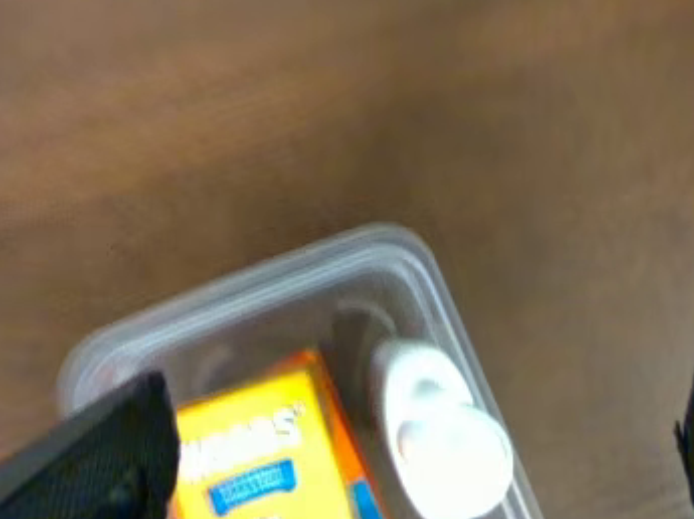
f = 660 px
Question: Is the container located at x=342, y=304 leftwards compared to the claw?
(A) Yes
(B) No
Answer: (A)

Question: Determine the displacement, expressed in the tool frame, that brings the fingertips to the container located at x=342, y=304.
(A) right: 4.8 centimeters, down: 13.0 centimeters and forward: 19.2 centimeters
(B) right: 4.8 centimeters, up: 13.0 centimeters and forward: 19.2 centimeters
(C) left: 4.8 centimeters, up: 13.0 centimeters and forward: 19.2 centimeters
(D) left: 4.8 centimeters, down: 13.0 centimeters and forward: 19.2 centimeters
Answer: (D)

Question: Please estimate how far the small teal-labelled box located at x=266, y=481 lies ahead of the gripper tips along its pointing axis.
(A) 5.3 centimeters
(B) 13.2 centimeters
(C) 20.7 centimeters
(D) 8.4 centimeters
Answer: (D)

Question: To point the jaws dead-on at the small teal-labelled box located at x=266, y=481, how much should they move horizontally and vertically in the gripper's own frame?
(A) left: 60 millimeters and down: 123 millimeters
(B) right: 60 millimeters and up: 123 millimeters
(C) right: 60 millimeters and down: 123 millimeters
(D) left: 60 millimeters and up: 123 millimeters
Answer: (A)

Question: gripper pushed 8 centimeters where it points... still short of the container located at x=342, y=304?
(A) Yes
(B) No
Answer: (A)

